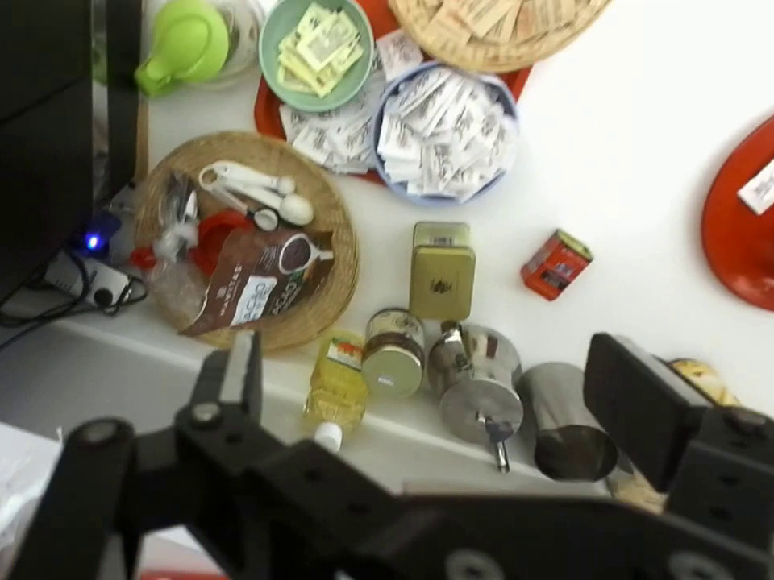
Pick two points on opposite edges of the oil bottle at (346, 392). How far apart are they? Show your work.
Physical size ≈ 7.3 cm
Edge pixels: (310, 385), (366, 397)
Apparent size = √((366 - 310)² + (397 - 385)²) = 57 px
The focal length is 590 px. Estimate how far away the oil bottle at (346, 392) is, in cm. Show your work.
Depth = focal length × physical size / apparent size = 590 × 7.3 / 57 = 75.6 cm
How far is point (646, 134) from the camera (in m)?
0.652
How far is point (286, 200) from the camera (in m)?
0.704
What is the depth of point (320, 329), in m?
0.775
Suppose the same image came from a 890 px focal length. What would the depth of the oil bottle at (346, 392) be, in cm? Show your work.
Depth = focal length × physical size / apparent size = 890 × 7.3 / 57 = 114.0 cm
